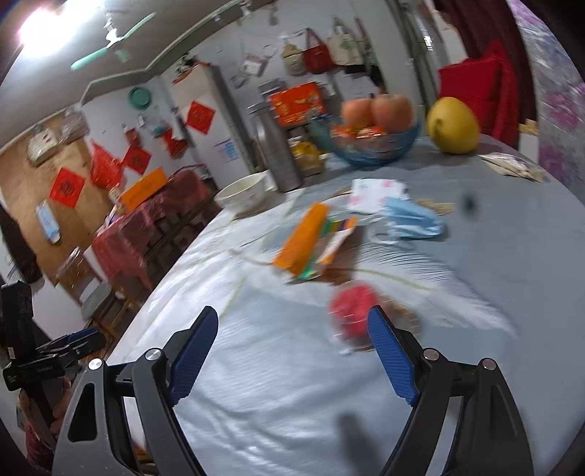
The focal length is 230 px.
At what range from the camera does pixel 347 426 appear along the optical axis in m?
0.103

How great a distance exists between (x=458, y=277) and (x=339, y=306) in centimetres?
11.3

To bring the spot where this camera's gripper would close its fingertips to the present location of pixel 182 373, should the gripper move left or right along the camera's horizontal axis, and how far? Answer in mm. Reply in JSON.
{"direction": "left", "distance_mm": 42}

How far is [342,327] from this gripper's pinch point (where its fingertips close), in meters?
0.049

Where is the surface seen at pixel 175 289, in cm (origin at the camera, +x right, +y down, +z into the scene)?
(-17.7, 5.9, 29.7)

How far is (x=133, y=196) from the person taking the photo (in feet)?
3.971

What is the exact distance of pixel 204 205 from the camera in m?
1.687

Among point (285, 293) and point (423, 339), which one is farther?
point (285, 293)

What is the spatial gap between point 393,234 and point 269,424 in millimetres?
210

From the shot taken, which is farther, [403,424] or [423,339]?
[423,339]

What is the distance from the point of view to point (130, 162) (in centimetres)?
186.6

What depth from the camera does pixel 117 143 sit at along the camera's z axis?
5.489 ft

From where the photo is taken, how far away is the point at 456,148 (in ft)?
1.078

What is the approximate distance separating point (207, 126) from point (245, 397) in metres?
2.516

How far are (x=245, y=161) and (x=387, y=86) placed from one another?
5.357 ft

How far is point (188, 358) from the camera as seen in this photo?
2.87 inches

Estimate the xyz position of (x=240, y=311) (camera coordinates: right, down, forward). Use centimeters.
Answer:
(-5.4, 6.3, 21.5)

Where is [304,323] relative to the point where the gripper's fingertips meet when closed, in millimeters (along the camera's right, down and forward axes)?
(7, 25, 50)

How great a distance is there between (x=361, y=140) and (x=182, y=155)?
283.7 centimetres

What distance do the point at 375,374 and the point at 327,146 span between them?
16.87 inches

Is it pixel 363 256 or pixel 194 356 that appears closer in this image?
pixel 194 356

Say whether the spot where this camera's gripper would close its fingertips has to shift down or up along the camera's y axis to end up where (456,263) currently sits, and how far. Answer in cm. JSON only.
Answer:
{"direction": "up", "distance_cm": 2.4}

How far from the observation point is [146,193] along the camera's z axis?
128.7 centimetres

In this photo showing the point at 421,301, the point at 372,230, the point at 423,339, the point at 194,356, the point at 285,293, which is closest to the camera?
the point at 194,356

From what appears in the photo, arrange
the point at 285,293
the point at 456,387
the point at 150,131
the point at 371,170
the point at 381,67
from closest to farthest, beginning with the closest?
the point at 456,387 < the point at 285,293 < the point at 371,170 < the point at 381,67 < the point at 150,131

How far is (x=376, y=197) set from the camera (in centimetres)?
29.1

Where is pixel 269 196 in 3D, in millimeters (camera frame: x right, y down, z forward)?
(-53, -111, 460)
